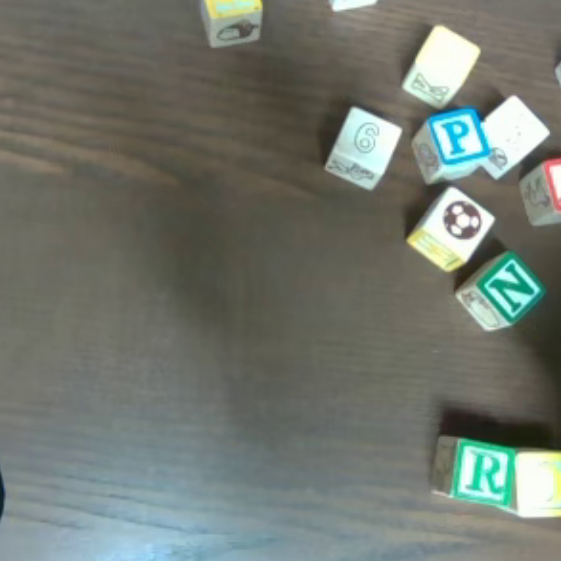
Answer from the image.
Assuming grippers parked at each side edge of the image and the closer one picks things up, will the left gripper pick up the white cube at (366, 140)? no
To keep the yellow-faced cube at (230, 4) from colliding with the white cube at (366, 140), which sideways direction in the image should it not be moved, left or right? right
